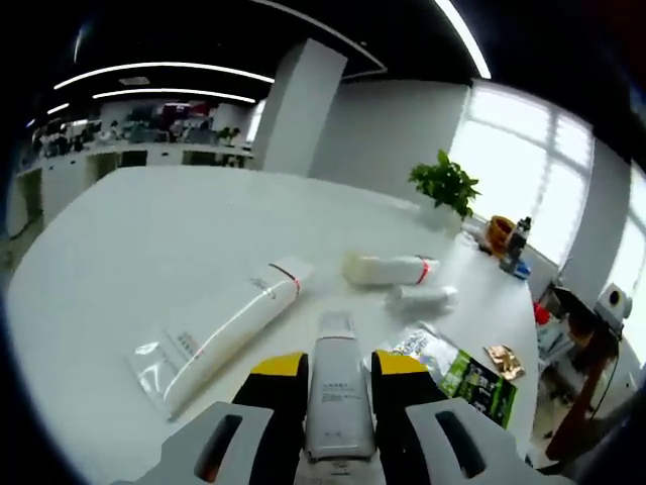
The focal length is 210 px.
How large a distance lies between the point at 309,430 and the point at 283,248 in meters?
0.26

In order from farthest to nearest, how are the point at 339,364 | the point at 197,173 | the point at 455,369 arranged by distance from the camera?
the point at 197,173, the point at 455,369, the point at 339,364

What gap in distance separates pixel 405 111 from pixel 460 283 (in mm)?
2726

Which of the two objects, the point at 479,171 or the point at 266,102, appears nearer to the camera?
the point at 479,171

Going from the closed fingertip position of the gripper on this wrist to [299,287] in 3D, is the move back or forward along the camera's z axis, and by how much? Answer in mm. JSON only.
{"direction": "forward", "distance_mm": 70}

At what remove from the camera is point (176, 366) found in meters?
0.09

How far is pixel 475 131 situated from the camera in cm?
167.1

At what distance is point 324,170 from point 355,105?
120.3 centimetres

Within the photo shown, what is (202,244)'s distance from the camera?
0.24 m

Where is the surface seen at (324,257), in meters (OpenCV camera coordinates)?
(-0.012, 0.004, 0.311)

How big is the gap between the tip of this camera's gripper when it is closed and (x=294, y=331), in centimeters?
5.8

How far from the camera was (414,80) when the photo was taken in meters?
2.02

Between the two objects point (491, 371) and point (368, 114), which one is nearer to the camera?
point (491, 371)

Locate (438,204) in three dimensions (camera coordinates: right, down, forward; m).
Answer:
(0.466, -0.219, 0.846)

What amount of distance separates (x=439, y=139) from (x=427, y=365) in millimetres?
2572

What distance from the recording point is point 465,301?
31.5 centimetres

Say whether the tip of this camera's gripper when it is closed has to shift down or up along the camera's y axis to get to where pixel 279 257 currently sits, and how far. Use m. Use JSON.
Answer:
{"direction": "up", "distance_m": 0.047}

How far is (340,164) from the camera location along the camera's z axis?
9.982 ft

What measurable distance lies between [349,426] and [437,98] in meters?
2.97

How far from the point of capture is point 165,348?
97mm

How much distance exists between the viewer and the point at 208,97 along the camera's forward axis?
9.430 ft

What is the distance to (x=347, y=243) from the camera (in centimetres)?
39.1

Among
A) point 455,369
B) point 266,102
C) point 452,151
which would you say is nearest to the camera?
point 455,369

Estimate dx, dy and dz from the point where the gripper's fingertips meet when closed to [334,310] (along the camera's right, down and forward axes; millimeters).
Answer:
(4, 6, 86)

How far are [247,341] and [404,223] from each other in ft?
2.27

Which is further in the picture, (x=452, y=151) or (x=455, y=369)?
(x=452, y=151)

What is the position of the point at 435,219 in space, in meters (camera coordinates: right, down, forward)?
(0.462, -0.156, 0.877)
